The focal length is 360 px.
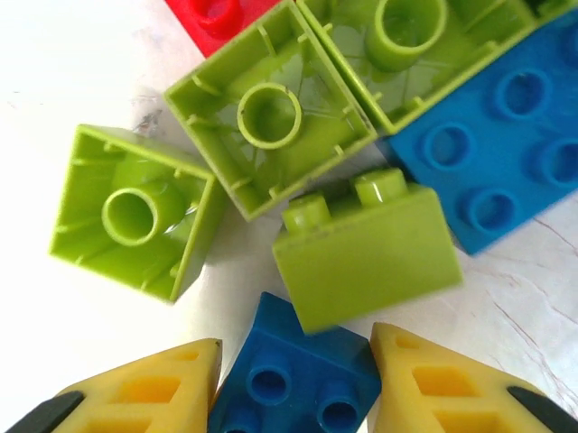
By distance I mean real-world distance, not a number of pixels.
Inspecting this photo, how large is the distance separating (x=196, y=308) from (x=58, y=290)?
4.4 cm

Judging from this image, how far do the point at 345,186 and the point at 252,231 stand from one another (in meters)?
0.028

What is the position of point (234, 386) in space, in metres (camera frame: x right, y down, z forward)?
(-0.011, 0.036, 0.076)

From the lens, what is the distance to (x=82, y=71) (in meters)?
0.095

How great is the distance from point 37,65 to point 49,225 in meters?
0.045

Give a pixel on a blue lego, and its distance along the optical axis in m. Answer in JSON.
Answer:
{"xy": [293, 383], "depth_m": 0.074}

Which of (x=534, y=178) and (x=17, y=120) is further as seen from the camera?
(x=17, y=120)

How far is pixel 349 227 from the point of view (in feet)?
0.216

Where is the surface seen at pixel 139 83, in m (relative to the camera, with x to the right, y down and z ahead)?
(-0.039, -0.036, 0.094)

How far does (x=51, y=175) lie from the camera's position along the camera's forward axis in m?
0.101

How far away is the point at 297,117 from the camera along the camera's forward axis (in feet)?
0.242

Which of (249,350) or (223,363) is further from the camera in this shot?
(223,363)

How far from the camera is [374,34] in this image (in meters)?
0.070

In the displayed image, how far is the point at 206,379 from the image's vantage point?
2.77 inches

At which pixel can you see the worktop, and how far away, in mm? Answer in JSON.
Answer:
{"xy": [54, 54], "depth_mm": 95}

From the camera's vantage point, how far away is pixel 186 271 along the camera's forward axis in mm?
80

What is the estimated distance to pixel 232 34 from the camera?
0.075m

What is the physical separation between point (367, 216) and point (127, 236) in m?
0.053

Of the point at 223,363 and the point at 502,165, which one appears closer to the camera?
the point at 502,165
